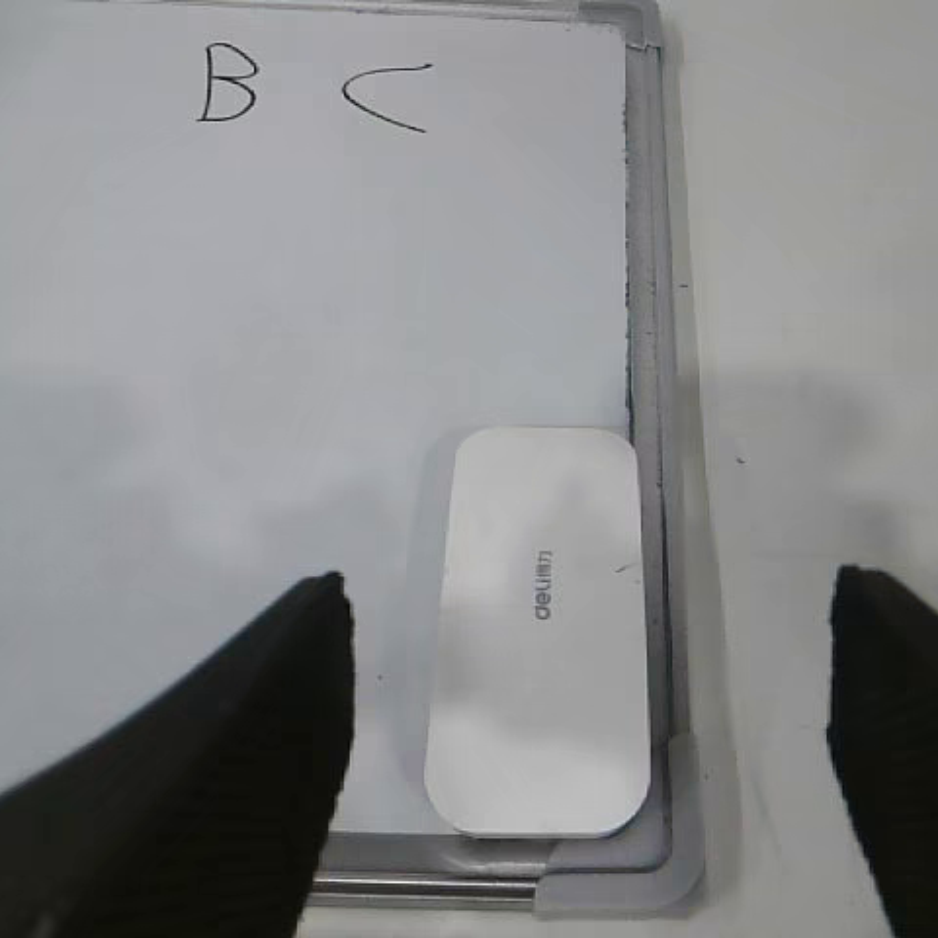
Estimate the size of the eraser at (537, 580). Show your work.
Real span ~ 12.8 cm
Endpoints: (537, 428), (537, 835)
Span in the image = 835 - 428 = 407 px
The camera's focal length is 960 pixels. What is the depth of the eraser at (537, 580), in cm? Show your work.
Distance = focal length * real span / span in the image = 960 * 12.8 / 407 = 30.2 cm
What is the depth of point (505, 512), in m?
0.300
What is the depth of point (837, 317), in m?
0.403
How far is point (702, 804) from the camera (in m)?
0.276
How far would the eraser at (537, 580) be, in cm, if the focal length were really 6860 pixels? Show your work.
Distance = focal length * real span / span in the image = 6860 * 12.8 / 407 = 215.7 cm
